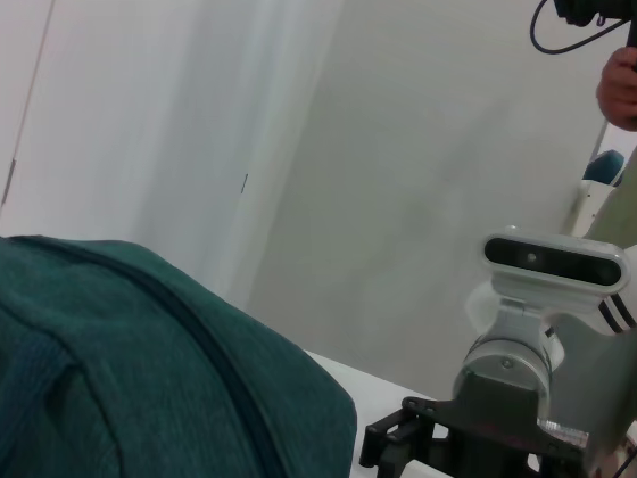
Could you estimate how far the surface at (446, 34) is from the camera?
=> Around 1580mm.
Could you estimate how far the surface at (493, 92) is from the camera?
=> Around 1595mm.
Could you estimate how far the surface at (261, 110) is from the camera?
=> Around 1269mm.
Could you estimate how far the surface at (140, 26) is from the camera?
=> Around 774mm.
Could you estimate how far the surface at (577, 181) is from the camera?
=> Around 1616mm.
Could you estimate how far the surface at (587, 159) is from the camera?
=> Around 1610mm.
